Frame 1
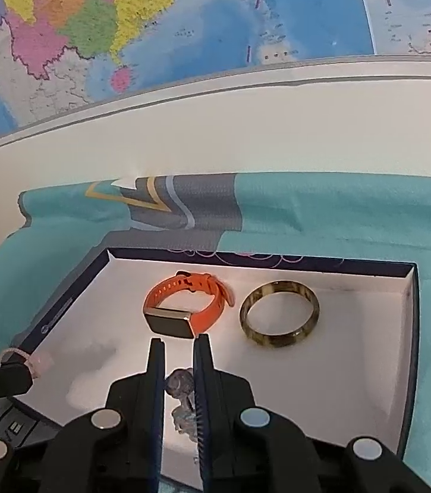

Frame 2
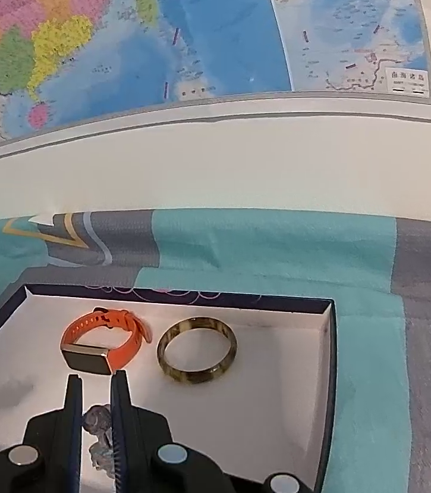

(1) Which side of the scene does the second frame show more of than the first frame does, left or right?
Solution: right
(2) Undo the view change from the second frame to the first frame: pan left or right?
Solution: right
